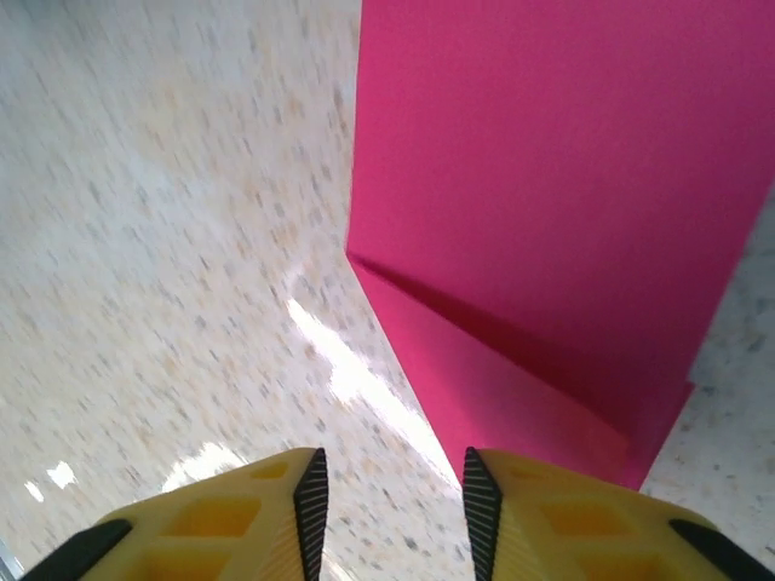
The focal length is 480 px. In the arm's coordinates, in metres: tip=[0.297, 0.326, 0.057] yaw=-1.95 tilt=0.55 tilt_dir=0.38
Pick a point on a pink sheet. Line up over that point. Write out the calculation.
Pink sheet: pixel (563, 172)
Where the gripper would land: (451, 411)
Gap right in the image: about 0.027 m
Gap up in the image: about 0.061 m
Image right, in the arm's axes = (cos(yaw), sin(yaw)) = (cos(-1.95), sin(-1.95)) = (-0.370, -0.929)
Image up, in the arm's axes = (-sin(yaw), cos(yaw)) = (0.929, -0.370)
Move = gap right * image right + gap up * image up = 0.027 * (-0.370, -0.929) + 0.061 * (0.929, -0.370) = (0.047, -0.048) m
Target = tip + move = (0.297, 0.326) + (0.047, -0.048) = (0.344, 0.278) m
Length of the move = sqrt(0.047^2 + (-0.048)^2) = 0.067 m
Lined up before the move (within 0.02 m)? 0.067 >= 0.02, so no
